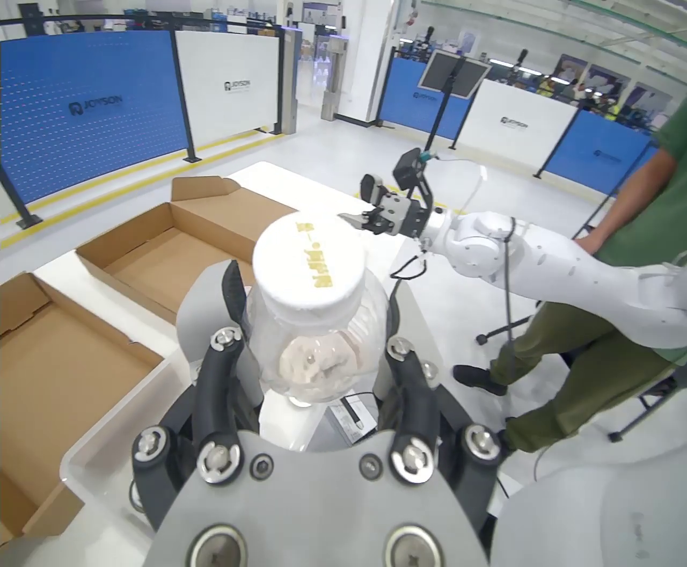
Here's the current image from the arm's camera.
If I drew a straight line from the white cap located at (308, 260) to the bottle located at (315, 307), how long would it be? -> 17 mm.
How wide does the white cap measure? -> 36 mm.
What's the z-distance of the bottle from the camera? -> 80 mm.
